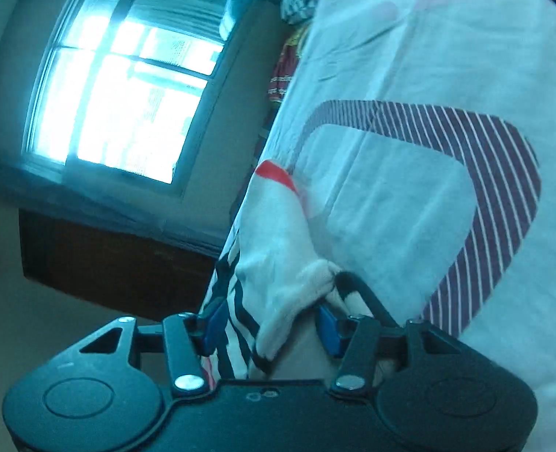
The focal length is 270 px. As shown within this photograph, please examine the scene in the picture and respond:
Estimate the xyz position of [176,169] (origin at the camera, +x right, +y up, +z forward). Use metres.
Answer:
(-0.702, 0.398, 1.770)

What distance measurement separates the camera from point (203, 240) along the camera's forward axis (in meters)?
1.805

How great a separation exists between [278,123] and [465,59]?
306 mm

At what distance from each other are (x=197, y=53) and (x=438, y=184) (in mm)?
2043

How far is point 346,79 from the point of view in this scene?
22.3 centimetres

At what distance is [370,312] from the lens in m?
0.117

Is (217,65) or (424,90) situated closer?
(424,90)

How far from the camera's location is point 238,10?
1.563 m

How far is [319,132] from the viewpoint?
24.9 centimetres

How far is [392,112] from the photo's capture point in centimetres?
15.6

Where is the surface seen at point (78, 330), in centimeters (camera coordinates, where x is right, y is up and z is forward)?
(-168.9, -85.5, 171.5)

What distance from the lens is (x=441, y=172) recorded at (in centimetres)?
11.8

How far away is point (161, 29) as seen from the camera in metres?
1.447

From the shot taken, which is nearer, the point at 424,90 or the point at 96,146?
the point at 424,90

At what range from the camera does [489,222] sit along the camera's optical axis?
3.58 inches

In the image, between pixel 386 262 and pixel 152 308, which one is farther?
pixel 152 308

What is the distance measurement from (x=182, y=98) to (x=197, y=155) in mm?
434

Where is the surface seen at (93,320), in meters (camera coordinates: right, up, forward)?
(-1.609, -0.798, 1.871)

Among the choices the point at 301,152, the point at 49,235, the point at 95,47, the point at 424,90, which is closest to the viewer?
the point at 424,90

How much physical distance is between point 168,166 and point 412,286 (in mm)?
1957

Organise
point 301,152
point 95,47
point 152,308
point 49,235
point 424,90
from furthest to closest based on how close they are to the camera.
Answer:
point 152,308 → point 49,235 → point 95,47 → point 301,152 → point 424,90

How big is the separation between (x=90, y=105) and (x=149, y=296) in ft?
5.300

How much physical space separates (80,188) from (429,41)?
2.020 m
